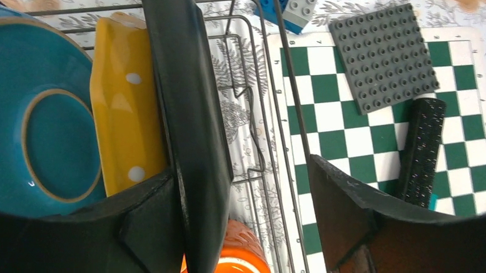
Q1. If the camera wanted to lean toward the plate at [122, 85], which way would it lean, right or left?
A1. left

Q2. Drag the plate at [122, 85] horizontally toward the nearest side edge of the frame. Which of its sides is at the back, right or left?
A2. right

